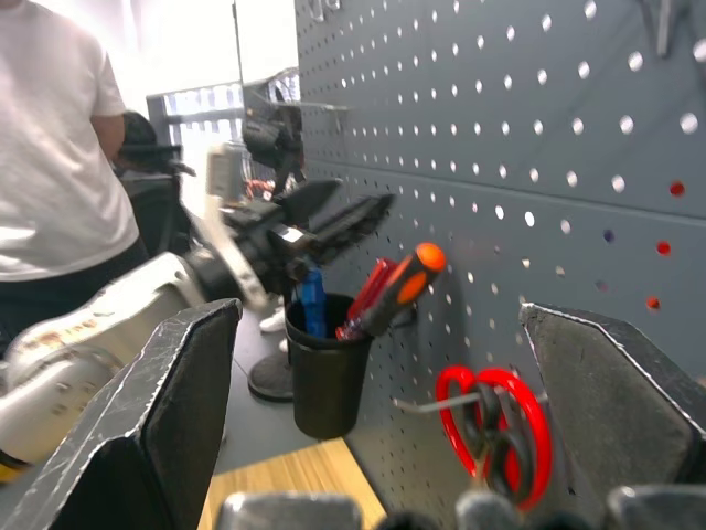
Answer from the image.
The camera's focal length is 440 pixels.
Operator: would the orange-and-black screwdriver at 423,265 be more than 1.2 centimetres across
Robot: yes
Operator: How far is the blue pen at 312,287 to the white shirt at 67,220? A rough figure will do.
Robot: 86 centimetres
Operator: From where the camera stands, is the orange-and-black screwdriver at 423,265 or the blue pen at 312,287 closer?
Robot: the orange-and-black screwdriver
